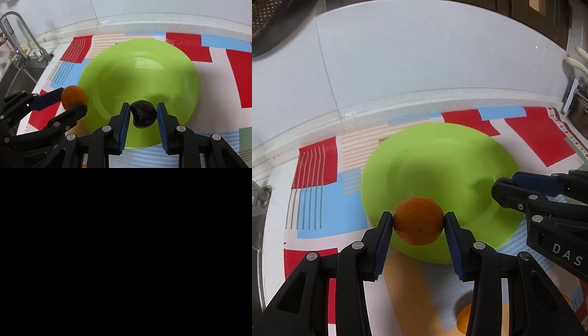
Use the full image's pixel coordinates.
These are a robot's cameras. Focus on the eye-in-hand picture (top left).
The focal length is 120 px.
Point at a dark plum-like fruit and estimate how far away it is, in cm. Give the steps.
Pixel: (144, 113)
Edge pixels: (141, 99), (147, 127)
Size in pixels = sqrt((147 - 141)^2 + (127 - 99)^2) = 29 px
True size: about 2.9 cm
Distance from the camera = focal length * true size / size in pixels = 120 * 2.9 / 29 = 12.0 cm
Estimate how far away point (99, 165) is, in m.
0.043
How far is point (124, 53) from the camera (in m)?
0.250
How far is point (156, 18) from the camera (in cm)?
26.5
